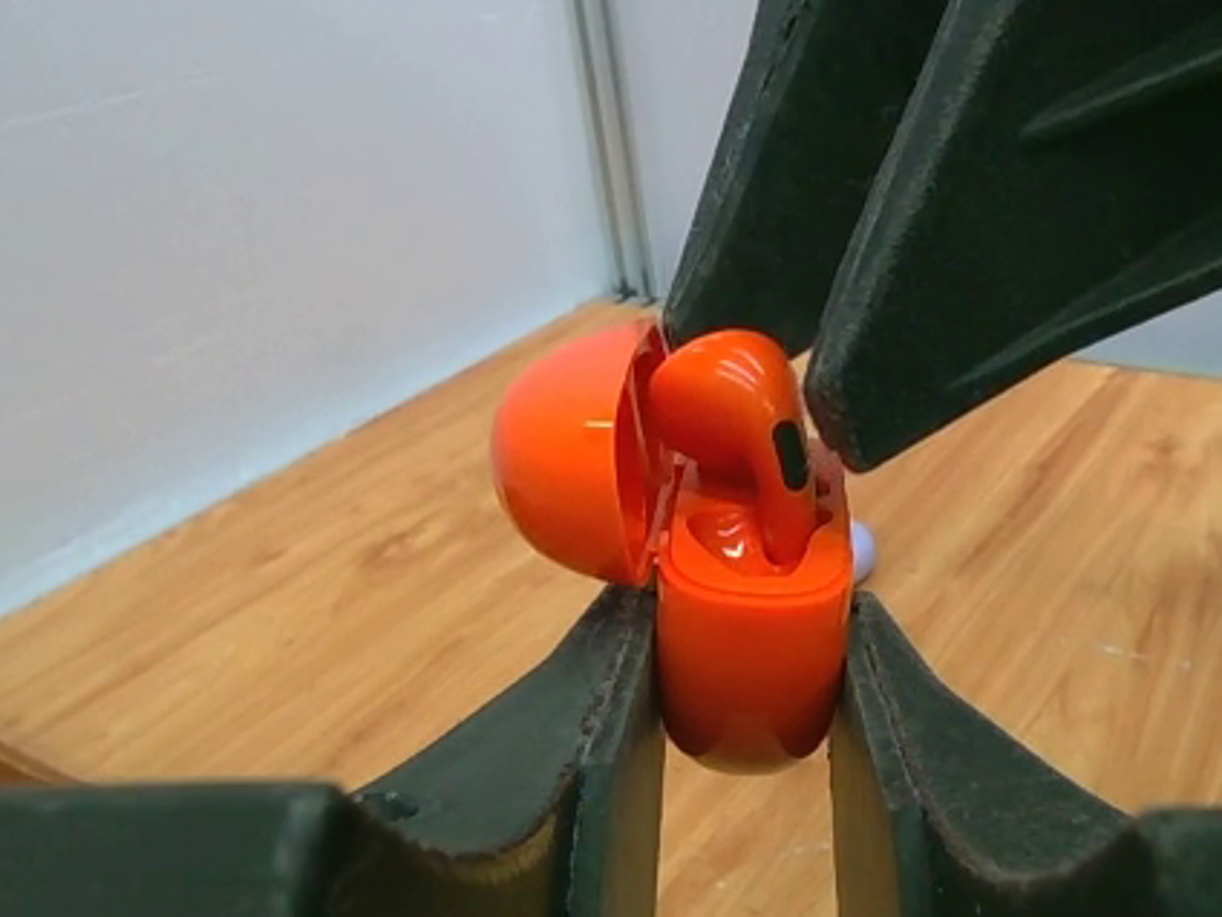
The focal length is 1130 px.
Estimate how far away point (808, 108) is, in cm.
13.3
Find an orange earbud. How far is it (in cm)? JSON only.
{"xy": [721, 396], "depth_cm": 11.5}
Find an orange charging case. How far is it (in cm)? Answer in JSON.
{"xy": [595, 488], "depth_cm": 10.8}
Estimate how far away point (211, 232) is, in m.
0.695
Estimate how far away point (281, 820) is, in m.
0.036
